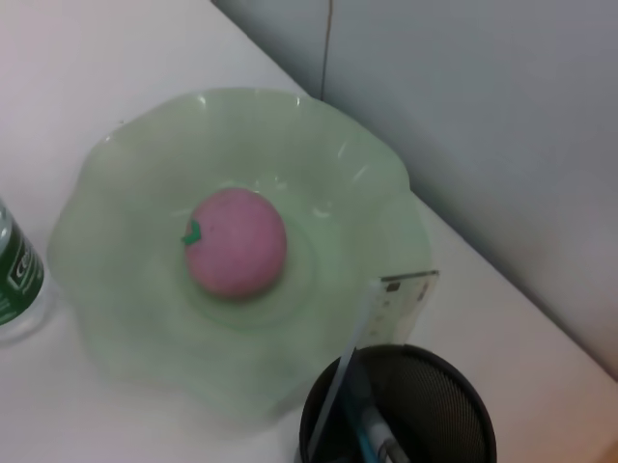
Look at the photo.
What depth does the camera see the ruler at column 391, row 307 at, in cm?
23.6 centimetres.
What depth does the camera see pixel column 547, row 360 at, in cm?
37.1 centimetres.
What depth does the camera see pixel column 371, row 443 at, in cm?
26.0 centimetres.
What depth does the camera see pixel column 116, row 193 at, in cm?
36.3 centimetres.
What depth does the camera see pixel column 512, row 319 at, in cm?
38.3 centimetres.
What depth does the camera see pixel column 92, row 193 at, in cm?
35.0 centimetres.
